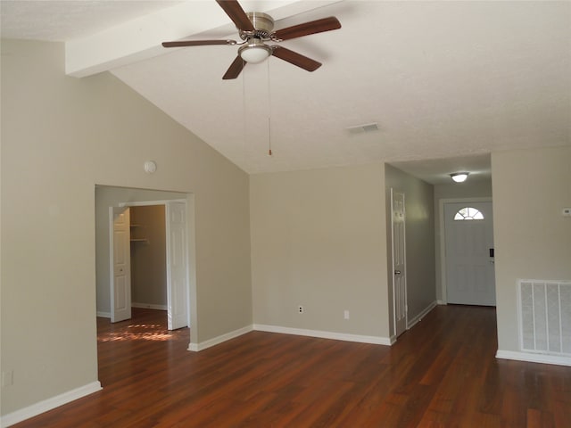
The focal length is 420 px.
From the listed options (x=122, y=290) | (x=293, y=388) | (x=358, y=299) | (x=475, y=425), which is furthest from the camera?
(x=122, y=290)

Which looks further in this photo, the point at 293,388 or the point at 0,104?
the point at 293,388

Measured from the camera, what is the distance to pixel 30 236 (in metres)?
3.60

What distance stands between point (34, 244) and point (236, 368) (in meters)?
2.44

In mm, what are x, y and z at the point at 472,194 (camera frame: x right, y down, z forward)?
(3592, -369, 8164)

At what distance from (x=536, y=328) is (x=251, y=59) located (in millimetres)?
4381

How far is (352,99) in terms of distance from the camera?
13.8 ft

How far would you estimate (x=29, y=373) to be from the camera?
11.7 feet

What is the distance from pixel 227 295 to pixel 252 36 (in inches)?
166

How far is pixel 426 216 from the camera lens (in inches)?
312

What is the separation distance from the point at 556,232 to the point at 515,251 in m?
0.46

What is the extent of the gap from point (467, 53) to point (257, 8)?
175 cm

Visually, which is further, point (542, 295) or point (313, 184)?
point (313, 184)

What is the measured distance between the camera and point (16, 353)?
347 cm

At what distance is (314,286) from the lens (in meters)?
6.10

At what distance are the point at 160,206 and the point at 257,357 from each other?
4572 mm

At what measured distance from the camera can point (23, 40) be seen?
3615 millimetres

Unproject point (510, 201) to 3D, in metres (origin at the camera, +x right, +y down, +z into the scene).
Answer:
(2.61, -0.15, 4.93)

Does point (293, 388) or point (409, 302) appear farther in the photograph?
point (409, 302)

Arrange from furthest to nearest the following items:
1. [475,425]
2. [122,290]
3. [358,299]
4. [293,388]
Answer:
[122,290], [358,299], [293,388], [475,425]

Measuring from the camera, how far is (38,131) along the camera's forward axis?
3703 mm

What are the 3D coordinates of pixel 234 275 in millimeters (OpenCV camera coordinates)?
(-744, 899, 6160)

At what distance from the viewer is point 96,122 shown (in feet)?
13.8
